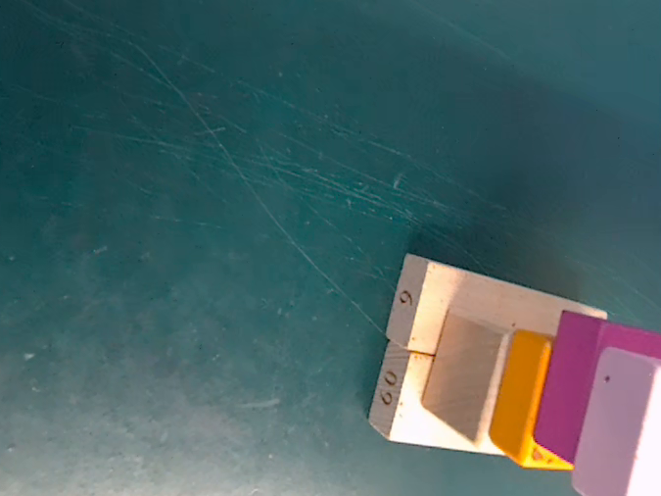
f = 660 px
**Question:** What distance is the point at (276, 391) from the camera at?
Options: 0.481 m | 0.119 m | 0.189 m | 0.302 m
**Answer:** 0.189 m

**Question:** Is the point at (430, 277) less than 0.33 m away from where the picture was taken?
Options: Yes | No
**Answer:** Yes

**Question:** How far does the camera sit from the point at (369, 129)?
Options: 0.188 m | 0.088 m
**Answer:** 0.188 m

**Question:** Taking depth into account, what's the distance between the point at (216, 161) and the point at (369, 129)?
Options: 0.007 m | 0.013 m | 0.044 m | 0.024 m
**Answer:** 0.044 m

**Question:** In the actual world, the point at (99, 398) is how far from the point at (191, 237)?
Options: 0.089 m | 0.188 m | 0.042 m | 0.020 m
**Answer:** 0.042 m

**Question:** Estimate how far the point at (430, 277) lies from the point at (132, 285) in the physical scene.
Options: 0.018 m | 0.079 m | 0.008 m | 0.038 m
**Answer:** 0.079 m

